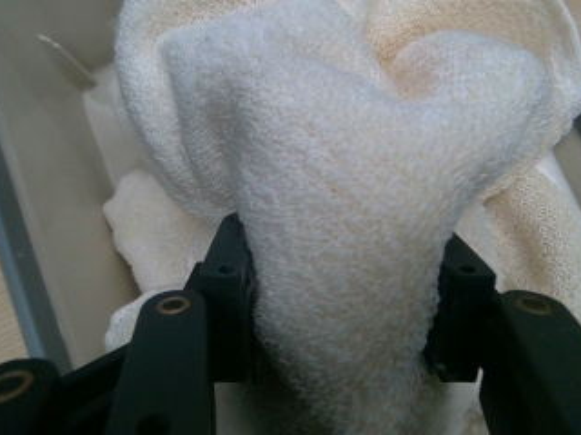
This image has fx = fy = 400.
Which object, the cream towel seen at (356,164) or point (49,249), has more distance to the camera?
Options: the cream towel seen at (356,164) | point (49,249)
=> point (49,249)
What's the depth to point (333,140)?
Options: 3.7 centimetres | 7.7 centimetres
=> 7.7 centimetres
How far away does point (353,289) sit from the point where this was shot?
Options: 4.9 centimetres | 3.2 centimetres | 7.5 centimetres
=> 7.5 centimetres
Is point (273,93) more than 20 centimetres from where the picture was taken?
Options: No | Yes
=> No
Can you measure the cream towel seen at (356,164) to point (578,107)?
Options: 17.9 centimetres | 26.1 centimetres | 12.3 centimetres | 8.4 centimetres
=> 8.4 centimetres
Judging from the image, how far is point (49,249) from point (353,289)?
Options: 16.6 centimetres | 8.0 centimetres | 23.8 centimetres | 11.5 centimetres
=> 11.5 centimetres
